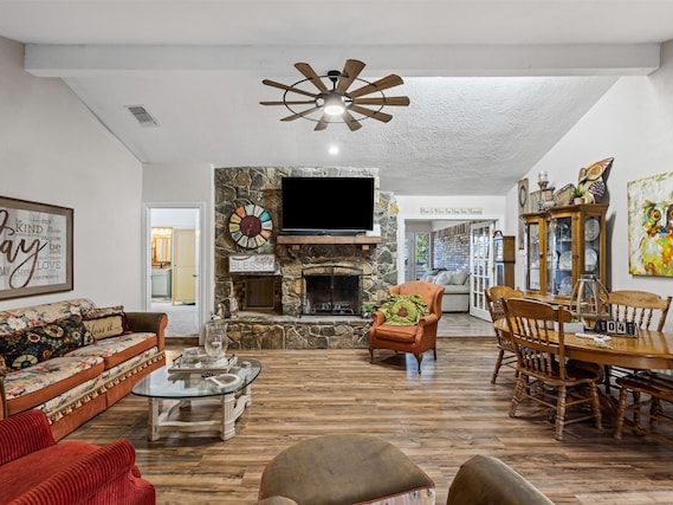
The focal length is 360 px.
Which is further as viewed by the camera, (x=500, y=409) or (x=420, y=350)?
(x=420, y=350)

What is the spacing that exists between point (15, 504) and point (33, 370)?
2.04 m

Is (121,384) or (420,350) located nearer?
(121,384)

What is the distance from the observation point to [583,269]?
13.3ft

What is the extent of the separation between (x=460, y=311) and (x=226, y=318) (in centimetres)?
492

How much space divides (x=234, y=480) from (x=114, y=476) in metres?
1.00

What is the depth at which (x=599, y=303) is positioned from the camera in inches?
124

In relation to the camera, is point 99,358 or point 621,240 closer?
point 99,358

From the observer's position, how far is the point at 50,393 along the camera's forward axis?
2.44 metres

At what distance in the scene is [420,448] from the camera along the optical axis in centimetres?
244

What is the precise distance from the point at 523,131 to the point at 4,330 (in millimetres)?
5694

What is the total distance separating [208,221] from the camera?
5255mm

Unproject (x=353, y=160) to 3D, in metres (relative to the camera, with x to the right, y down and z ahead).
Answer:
(0.24, -1.32, 5.23)

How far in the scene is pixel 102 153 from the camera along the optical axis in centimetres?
435

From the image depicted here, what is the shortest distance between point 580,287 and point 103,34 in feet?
14.7

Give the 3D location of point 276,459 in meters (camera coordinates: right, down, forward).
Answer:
(-0.26, 0.88, 1.56)

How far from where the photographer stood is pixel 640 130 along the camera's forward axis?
3584 millimetres

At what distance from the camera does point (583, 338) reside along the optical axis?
265 centimetres

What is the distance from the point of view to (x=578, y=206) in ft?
13.1

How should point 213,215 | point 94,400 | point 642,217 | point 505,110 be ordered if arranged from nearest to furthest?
point 94,400
point 642,217
point 505,110
point 213,215

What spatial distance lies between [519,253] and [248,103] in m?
4.59

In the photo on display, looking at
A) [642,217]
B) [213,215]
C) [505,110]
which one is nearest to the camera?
[642,217]

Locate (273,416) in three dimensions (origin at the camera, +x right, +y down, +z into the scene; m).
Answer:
(-0.50, 1.31, 2.89)
